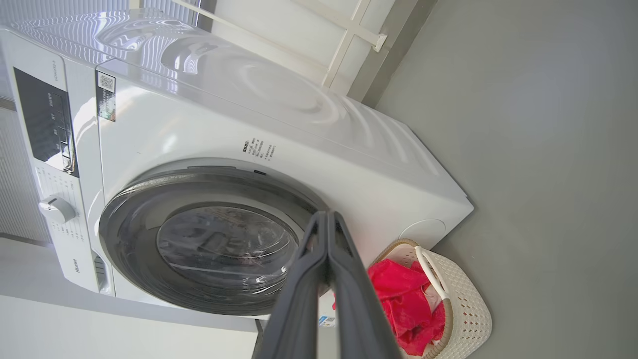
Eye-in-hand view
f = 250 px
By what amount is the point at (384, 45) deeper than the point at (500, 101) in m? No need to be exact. 0.51 m
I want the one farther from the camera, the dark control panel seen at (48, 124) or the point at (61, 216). the point at (61, 216)
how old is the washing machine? Can't tell its age from a photo.
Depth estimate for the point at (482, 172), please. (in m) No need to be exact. 0.55 m
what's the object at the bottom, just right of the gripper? It's a laundry basket with red cloth in it.
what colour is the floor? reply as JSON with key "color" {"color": "grey"}
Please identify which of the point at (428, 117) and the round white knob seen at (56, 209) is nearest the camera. the round white knob seen at (56, 209)
